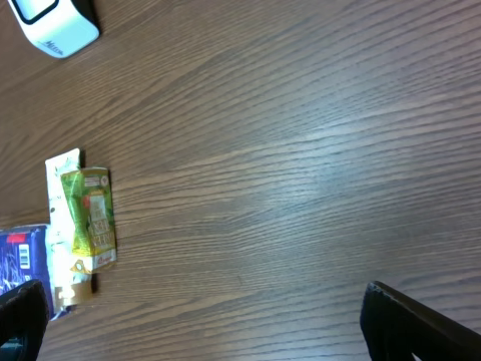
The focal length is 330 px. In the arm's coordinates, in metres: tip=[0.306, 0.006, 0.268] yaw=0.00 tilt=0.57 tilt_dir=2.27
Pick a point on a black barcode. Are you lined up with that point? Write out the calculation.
Black barcode: pixel (23, 247)
Spot straight below the gripper: (302, 211)
Offset right in the picture ≈ -0.367 m
Offset up in the picture ≈ -0.060 m
Picture right, in the arm's axes = (cos(yaw), sin(yaw)) = (cos(0.00), sin(0.00)) = (1.000, 0.000)
Picture up, in the arm's axes = (-sin(yaw), cos(yaw)) = (0.000, 1.000)
Move = offset right · picture right + offset up · picture up = -0.367 · (1.000, 0.000) + (-0.060) · (0.000, 1.000) = (-0.367, -0.060) m
Goal = tip + move = (0.306, 0.006) + (-0.367, -0.060) = (-0.061, -0.054) m
Distance to move = √((-0.367)² + (-0.060)²) = 0.372 m
Lined up (within 0.02 m)? 0.372 ≥ 0.02, so no
